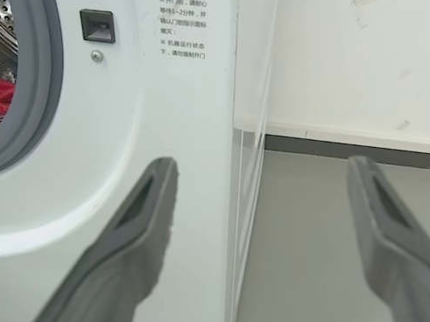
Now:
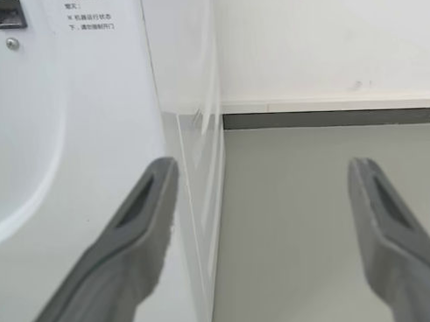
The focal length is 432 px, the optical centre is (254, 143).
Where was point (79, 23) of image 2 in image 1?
[171, 48]
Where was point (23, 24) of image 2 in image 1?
[111, 39]
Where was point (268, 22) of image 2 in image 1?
[325, 50]
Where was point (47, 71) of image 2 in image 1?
[126, 88]
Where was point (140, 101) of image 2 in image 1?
[215, 132]
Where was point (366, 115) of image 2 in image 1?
[410, 156]
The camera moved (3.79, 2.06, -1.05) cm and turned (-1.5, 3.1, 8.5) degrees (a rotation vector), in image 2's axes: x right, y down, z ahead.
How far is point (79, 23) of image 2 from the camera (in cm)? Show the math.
Same point in image 1: (171, 48)
Lens distortion: small
With the camera's turn undone = (171, 48) rotated by (1.5, -3.1, -8.5) degrees = (132, 50)
Disparity in x = 132 - 79 = 53 px
Pixels from centre = 132 - 254 = -122 px
Depth = (focal length · move right - pixels from centre · move ahead) / disparity = (432 · 3.79 - (-122) · (-1.05)) / 53 = (1637.28 - 128.1) / 53 = 1509.18 / 53 = 28.5 cm
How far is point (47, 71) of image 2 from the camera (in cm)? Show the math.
Same point in image 1: (126, 88)
Lens distortion: small
With the camera's turn undone = (126, 88) rotated by (1.5, -3.1, -8.5) degrees = (92, 97)
Disparity in x = 92 - 47 = 45 px
Pixels from centre = 92 - 254 = -162 px
Depth = (focal length · move right - pixels from centre · move ahead) / disparity = (432 · 3.79 - (-162) · (-1.05)) / 45 = (1637.28 - 170.1) / 45 = 1467.18 / 45 = 32.6 cm
